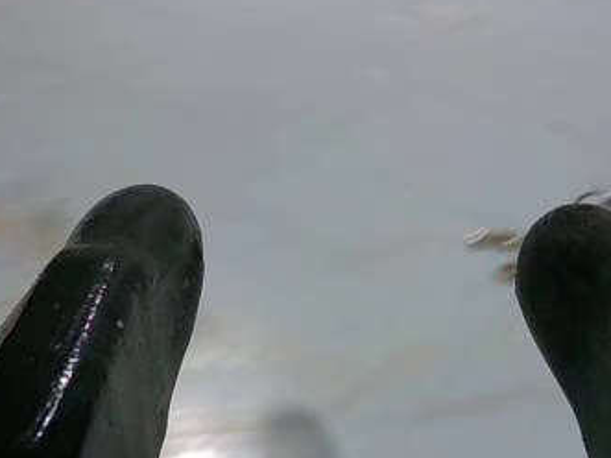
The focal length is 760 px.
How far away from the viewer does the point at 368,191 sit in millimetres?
276

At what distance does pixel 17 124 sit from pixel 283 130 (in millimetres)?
103

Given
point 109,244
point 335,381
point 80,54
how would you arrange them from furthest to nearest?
point 80,54
point 335,381
point 109,244

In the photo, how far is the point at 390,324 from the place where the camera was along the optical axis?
21.3 centimetres

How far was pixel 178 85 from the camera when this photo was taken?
0.330 m

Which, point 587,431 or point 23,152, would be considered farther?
point 23,152

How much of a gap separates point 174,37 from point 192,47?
1.4 cm

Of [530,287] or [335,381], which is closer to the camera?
[530,287]

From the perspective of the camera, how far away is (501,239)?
0.265 metres

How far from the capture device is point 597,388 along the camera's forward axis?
86 millimetres

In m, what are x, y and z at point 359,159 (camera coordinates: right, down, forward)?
(0.021, -0.028, 0.299)

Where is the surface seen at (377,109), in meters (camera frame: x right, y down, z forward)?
(0.034, -0.056, 0.350)

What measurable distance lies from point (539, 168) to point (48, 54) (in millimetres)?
223

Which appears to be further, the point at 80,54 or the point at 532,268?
the point at 80,54

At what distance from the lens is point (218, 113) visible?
31.1cm

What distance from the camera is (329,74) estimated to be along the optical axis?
1.247 ft

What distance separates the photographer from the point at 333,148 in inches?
11.93

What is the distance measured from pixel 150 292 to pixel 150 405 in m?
0.012

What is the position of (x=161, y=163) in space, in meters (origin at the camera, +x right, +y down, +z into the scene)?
(-0.051, -0.024, 0.265)

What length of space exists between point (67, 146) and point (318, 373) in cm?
13.1

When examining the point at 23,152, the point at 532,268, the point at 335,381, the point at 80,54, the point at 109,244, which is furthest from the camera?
the point at 80,54

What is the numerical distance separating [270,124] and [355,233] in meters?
0.083

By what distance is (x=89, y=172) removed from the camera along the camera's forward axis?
25.2 centimetres
